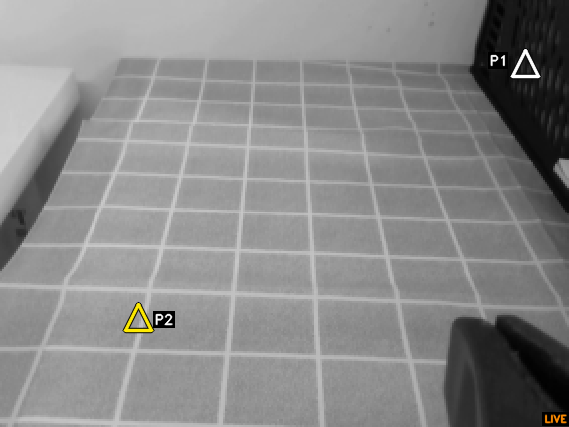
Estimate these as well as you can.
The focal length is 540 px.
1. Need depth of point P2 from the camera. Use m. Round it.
roughly 0.32 metres
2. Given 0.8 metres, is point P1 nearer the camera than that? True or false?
true
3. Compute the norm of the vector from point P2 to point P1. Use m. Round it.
roughly 0.40 metres
